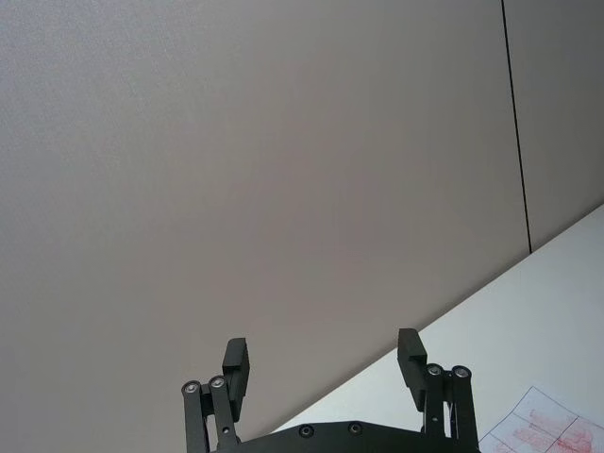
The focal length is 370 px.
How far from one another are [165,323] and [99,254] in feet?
0.267

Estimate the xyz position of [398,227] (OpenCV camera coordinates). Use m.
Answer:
(0.109, 0.008, 0.425)

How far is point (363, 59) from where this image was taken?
1.220 feet

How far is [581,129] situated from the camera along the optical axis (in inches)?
22.29

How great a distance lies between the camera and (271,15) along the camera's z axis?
0.323 metres

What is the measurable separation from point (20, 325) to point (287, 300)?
219mm

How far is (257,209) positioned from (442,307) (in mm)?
286

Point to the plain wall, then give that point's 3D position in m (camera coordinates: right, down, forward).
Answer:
[284, 170], at (-0.018, -0.048, 0.351)

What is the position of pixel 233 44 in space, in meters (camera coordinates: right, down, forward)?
(-0.059, -0.149, 0.312)

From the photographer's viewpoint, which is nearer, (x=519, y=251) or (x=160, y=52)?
(x=160, y=52)

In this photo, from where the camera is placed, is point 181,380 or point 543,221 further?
point 543,221

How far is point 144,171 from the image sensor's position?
0.297m

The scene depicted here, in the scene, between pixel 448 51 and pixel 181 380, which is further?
pixel 448 51

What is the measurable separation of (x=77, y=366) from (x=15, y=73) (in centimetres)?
22.4

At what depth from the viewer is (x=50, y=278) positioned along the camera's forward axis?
0.915 ft

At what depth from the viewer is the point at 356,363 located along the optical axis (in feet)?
1.391

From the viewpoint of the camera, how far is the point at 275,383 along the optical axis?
1.247 feet

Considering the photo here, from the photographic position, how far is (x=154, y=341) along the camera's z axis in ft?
1.055
